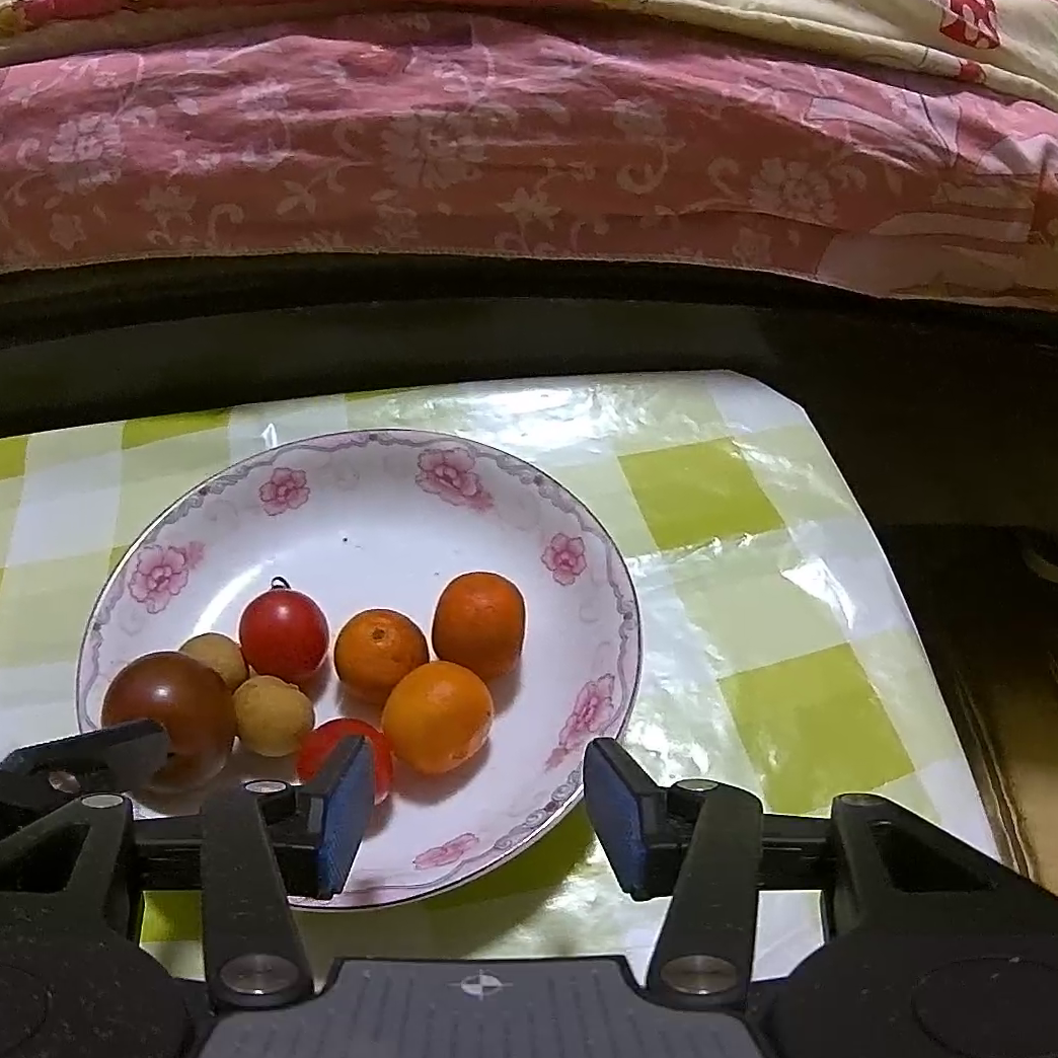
**What gripper opening do I need for the small tan round fruit located at (275, 714)? Report lengths in cm. Just the number.**
2.4

**The small tan round fruit located at (275, 714) is how far from the camera? Report lengths in cm. Just the number.**
21.4

